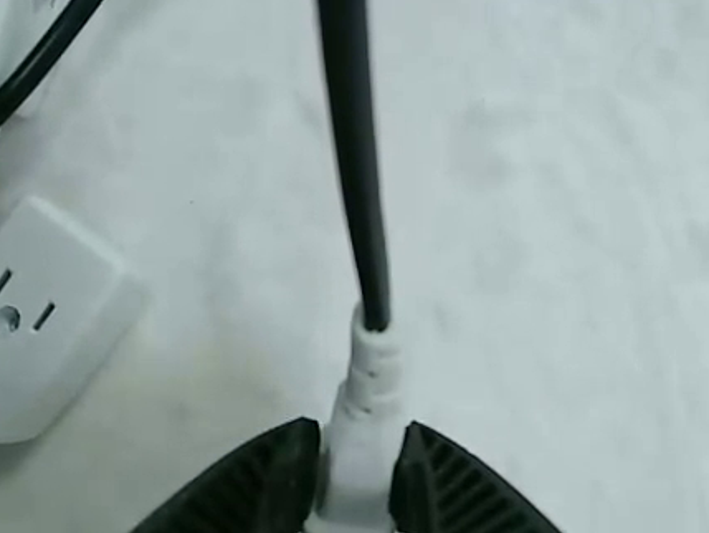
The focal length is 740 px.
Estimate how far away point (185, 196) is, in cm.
18.2
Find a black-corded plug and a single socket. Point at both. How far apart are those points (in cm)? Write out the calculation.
Black-corded plug: pixel (359, 449), depth ≈ 12.6 cm
Single socket: pixel (17, 323), depth ≈ 16.0 cm
Difference across the image ≈ 7.8 cm
Depth difference = 16.0 - 12.6 = 3.4 cm
Total distance = √(difference across the image² + depth difference²) = √(7.8² + 3.4²) = 8.5 cm
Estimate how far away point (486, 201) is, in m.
0.178
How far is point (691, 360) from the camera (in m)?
0.172
